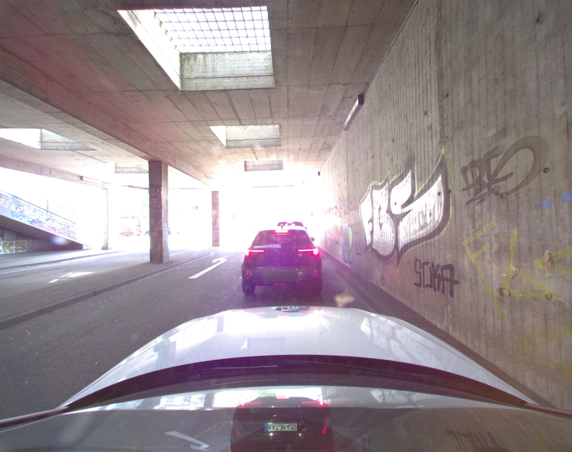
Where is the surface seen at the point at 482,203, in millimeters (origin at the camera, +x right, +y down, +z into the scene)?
(2049, -225, 2275)

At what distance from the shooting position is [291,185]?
698 inches

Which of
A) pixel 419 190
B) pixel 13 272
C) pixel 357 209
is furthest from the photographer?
pixel 13 272

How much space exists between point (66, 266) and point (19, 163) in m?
6.25

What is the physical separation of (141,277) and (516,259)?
26.0ft

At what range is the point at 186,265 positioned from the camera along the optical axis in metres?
8.38

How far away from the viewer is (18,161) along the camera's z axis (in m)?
10.4

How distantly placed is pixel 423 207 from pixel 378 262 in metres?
2.05

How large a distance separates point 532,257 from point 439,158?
5.24ft

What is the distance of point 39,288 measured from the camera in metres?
5.59

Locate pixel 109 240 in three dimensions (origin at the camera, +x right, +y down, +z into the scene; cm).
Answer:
(-1324, 118, 1570)

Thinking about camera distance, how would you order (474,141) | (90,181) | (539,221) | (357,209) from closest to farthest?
(539,221), (474,141), (357,209), (90,181)

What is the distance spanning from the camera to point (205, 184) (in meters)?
13.2

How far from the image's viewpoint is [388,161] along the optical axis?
4351mm

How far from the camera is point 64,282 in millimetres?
5642

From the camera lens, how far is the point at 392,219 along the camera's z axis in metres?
4.25

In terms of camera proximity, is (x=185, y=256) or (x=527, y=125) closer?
(x=527, y=125)

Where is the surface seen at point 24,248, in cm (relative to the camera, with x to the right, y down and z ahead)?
(-1690, 149, 1363)

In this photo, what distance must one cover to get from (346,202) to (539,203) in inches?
226

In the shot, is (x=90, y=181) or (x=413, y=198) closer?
(x=413, y=198)

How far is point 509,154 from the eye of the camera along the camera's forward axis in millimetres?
1975

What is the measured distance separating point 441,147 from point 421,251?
1.49 meters
